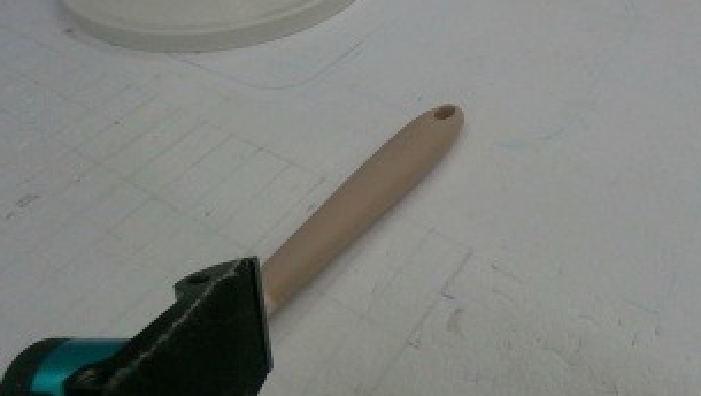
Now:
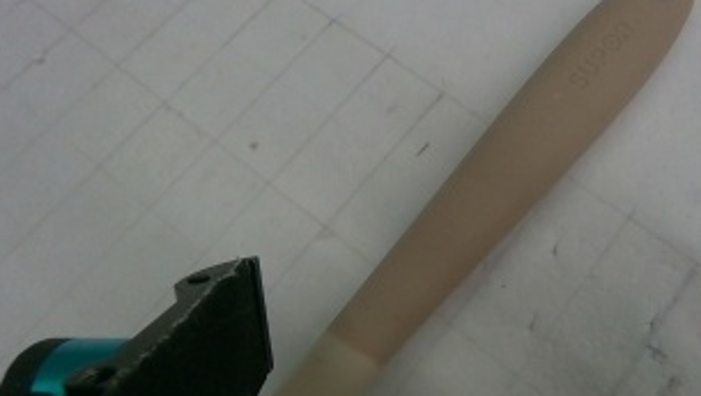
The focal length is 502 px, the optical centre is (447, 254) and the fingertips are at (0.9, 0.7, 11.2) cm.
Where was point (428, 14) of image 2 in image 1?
[316, 141]
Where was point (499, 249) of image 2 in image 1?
[353, 252]
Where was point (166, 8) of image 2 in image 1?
[159, 149]
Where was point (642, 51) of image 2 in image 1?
[428, 143]
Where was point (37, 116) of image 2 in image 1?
[72, 208]
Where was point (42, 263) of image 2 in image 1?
[62, 288]
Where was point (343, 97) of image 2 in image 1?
[264, 185]
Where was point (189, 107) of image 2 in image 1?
[169, 197]
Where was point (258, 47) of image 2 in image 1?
[214, 164]
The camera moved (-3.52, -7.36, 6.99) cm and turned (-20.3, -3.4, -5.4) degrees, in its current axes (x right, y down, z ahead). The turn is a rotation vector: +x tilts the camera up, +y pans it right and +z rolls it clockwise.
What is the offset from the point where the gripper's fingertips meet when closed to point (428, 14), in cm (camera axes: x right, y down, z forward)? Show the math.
Match in image 1: (316, 141)
Lens distortion: small
With the camera's turn undone = (316, 141) rotated by (20.3, 3.4, 5.4) degrees = (351, -81)
Disparity in y = -81 − 14 = -95 px
Pixels from centre = -81 − 254 = -335 px
Depth = (focal length × move down − pixels from centre × move ahead) / disparity = (502 × (-7.36) − (-335) × 6.99) / (-95) = (-3694.72 − (-2341.65)) / (-95) = -1353.07 / (-95) = 14.2 cm
Right of the camera = (x − centre x) × depth / focal length = (428 − 447) × 14.2 / 502 = -0.5 cm
Down from the camera = (y − centre y) × depth / focal length = (14 − 254) × 14.2 / 502 = -6.8 cm
From the fingertips = (right, down, depth) − fingertips = (-0.5, -6.8, 14.2) − (0.9, 0.7, 11.2) = (-1.4, -7.5, 3.0) cm
Between the fingers? no
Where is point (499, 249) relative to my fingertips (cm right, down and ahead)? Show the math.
Match in image 1: (353, 252)
Lens distortion: small
With the camera's turn undone = (353, 252) rotated by (20.3, 3.4, 5.4) degrees = (388, 59)
Disparity in y = 59 − 249 = -190 px
Pixels from centre = 59 − 254 = -195 px
Depth = (focal length × move down − pixels from centre × move ahead) / disparity = (502 × (-7.36) − (-195) × 6.99) / (-190) = (-3694.72 − (-1363.05)) / (-190) = -2331.67 / (-190) = 12.3 cm
Right of the camera = (x − centre x) × depth / focal length = (499 − 447) × 12.3 / 502 = 1.3 cm
Down from the camera = (y − centre y) × depth / focal length = (249 − 254) × 12.3 / 502 = -0.1 cm
From the fingertips = (right, down, depth) − fingertips = (1.3, -0.1, 12.3) − (0.9, 0.7, 11.2) = (0.4, -0.8, 1.1) cm
Between the fingers? maybe
